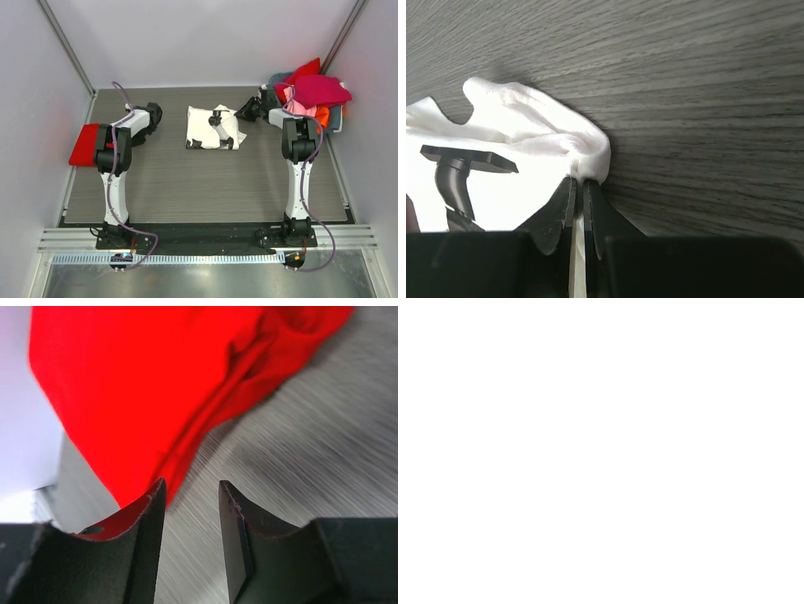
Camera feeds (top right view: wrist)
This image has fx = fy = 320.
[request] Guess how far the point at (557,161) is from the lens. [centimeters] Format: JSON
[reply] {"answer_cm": 14.6}
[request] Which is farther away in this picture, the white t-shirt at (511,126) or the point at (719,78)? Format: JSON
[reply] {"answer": "white t-shirt at (511,126)"}
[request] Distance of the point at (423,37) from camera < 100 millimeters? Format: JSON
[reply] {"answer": false}
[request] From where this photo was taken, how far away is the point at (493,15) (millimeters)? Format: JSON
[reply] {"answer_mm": 181}
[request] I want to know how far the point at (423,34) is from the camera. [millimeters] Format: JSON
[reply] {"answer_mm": 264}
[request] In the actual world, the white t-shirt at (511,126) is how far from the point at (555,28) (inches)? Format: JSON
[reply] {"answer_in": 2.4}
